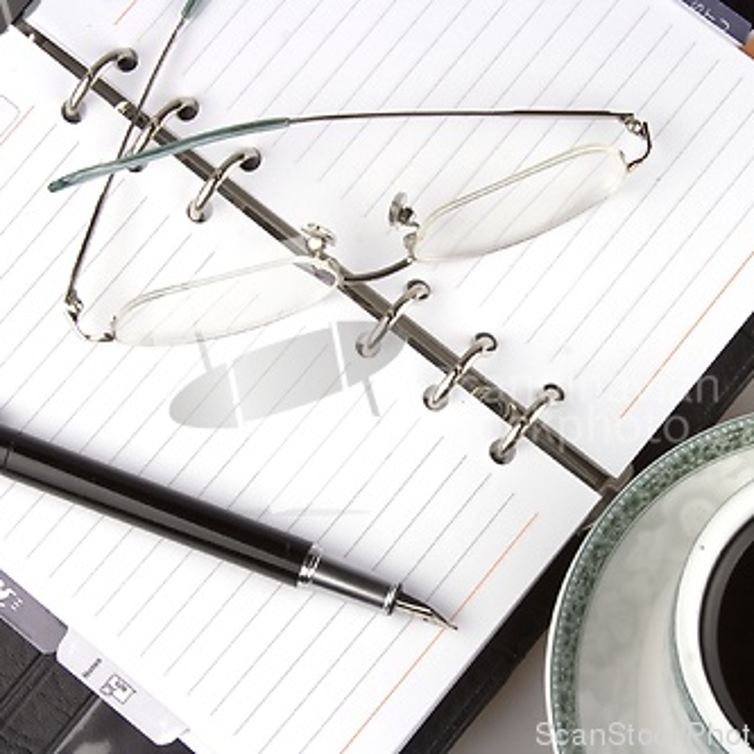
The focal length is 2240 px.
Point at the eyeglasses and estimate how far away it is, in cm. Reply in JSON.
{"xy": [313, 245], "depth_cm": 48.2}
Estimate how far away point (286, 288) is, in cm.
48.4
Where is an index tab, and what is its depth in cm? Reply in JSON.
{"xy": [5, 596], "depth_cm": 48.6}
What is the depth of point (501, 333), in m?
0.479
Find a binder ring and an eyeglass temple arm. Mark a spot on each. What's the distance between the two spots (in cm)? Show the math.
Binder ring: at (458, 372), depth: about 47.2 cm
Eyeglass temple arm: at (324, 118), depth: about 48.6 cm
Difference in the image plane: about 6.2 cm
Depth difference = 48.6 - 47.2 = 1.4 cm
Distance = sqrt(difference in the image plane^2 + depth difference^2) = sqrt(6.2^2 + 1.4^2) = 6.4 cm
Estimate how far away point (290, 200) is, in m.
0.489
